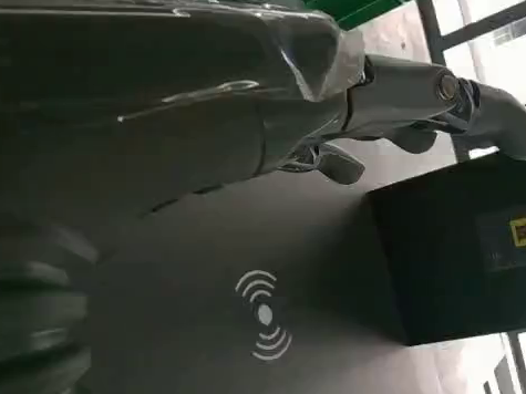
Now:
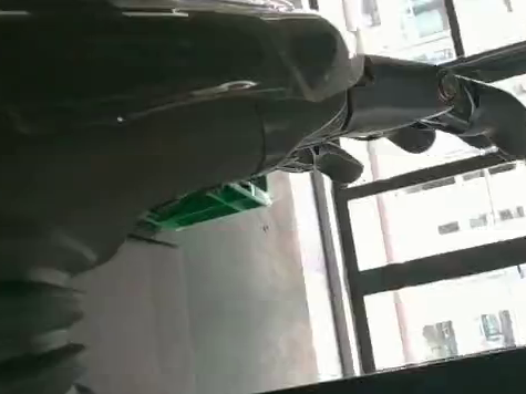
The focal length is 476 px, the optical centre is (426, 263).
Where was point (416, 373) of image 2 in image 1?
out of view
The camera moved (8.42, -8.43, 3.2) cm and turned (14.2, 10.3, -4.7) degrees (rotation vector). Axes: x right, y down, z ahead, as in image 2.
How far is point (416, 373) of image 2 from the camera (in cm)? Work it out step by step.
In image 1: out of view, so can't triangulate
Depth ≈ 34.0 cm
